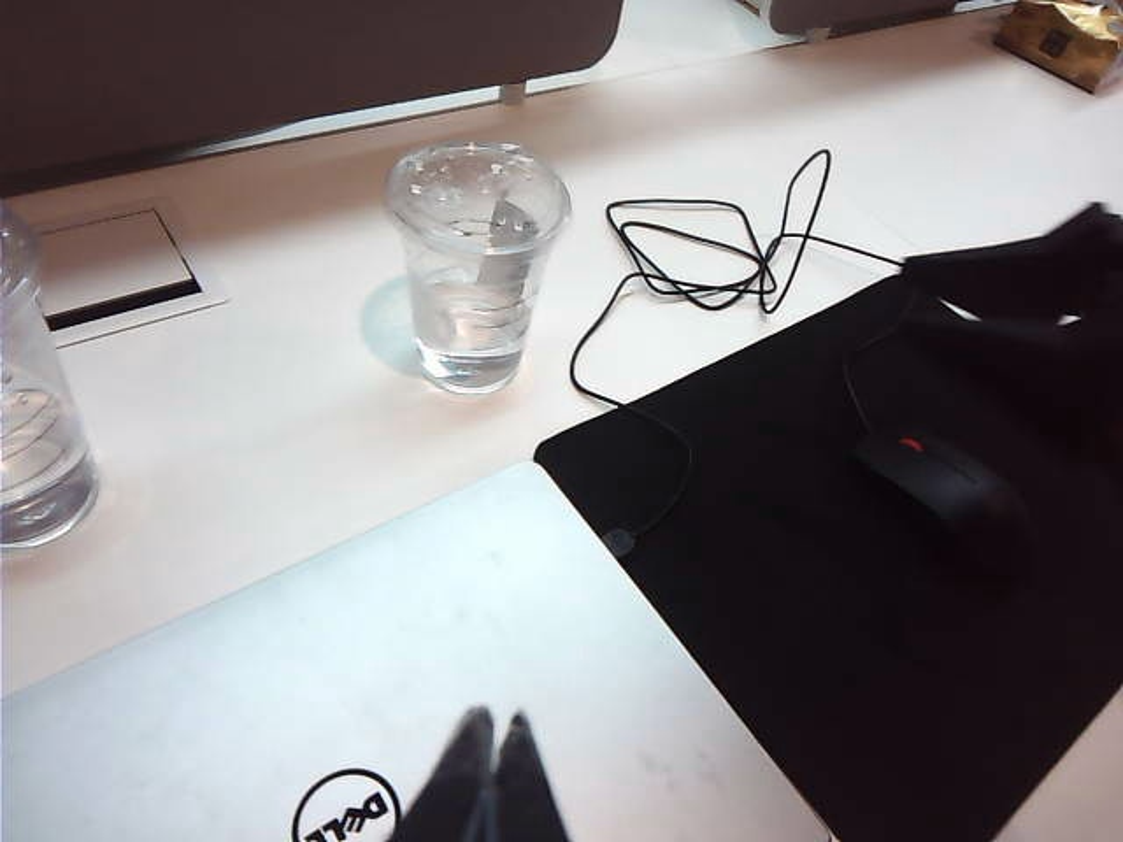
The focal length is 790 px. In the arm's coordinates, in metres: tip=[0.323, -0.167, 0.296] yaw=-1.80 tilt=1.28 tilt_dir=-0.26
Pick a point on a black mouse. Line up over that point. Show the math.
Black mouse: at (969, 499)
Going straight down, the gripper lands: below the picture
Offset right in the picture ≈ 0.256 m
Offset up in the picture ≈ 0.252 m
Picture right, in the arm's axes = (cos(yaw), sin(yaw)) = (cos(-1.80), sin(-1.80)) = (-0.227, -0.974)
Picture up, in the arm's axes = (-sin(yaw), cos(yaw)) = (0.974, -0.227)
Move = offset right × picture right + offset up × picture up = 0.256 × (-0.227, -0.974) + 0.252 × (0.974, -0.227) = (0.187, -0.307) m
New position = tip + move = (0.323, -0.167) + (0.187, -0.307) = (0.510, -0.474) m
Distance to move = √(0.187² + (-0.307)²) = 0.359 m
Already lined up (within 0.02 m)? 0.359 ≥ 0.02, so no
